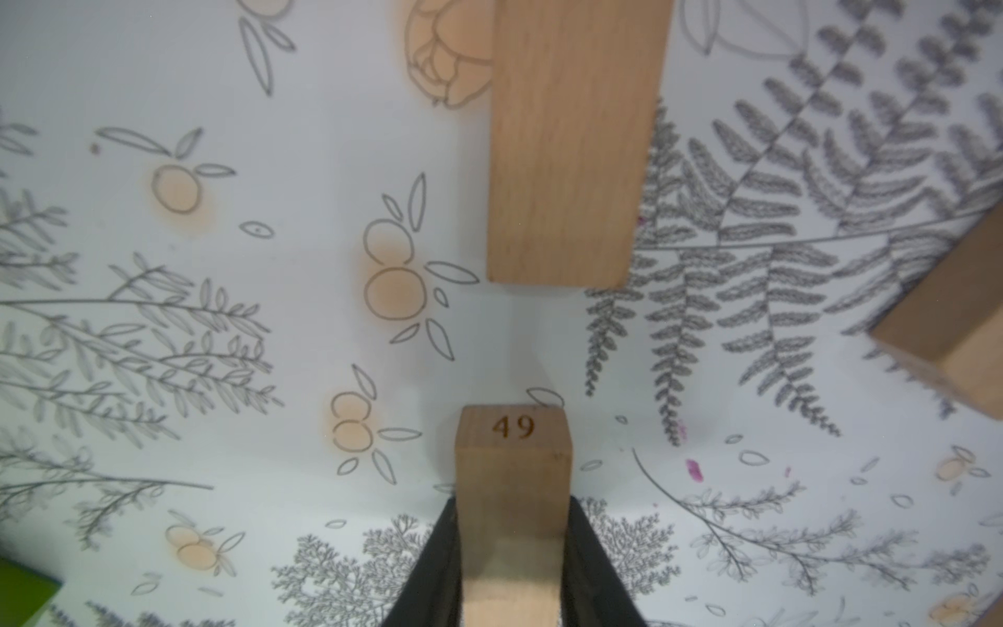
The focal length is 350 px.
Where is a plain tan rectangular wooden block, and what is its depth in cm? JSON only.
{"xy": [513, 440], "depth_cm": 7.4}
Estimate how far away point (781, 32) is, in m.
0.062
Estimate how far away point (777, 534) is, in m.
0.105
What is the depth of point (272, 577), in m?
0.103
